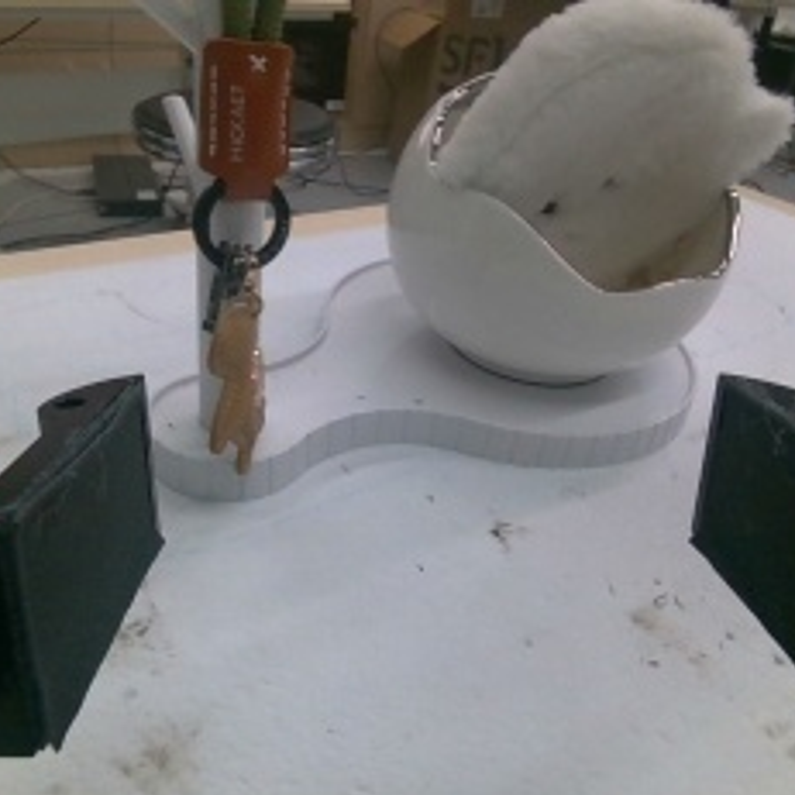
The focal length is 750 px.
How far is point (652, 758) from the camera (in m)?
0.186
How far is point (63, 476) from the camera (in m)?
0.076
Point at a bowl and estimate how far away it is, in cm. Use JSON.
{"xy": [562, 277], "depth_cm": 24.9}
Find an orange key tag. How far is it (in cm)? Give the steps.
Pixel: (246, 104)
Edges: (201, 118), (287, 118)
Apparent size = 287 - 201 = 86 px
Physical size ≈ 2.2 cm
Depth = focal length · physical size / apparent size = 750 · 2.2 / 86 = 19.2 cm
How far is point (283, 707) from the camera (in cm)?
18.7
